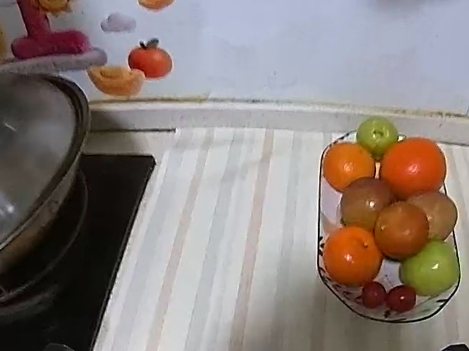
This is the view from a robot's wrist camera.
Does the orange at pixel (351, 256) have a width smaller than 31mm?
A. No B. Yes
A. No
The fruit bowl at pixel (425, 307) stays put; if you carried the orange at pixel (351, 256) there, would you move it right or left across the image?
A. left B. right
B. right
